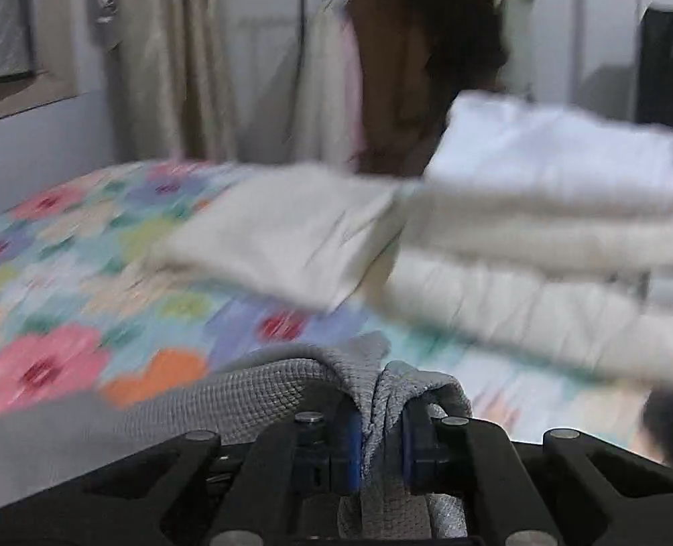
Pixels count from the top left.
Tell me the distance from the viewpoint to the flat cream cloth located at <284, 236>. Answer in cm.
55.4
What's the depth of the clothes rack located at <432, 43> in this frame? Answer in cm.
100.3
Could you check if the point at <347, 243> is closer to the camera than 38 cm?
No
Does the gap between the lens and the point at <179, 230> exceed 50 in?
No
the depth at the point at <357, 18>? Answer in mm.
1032
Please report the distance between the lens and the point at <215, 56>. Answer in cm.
144.6
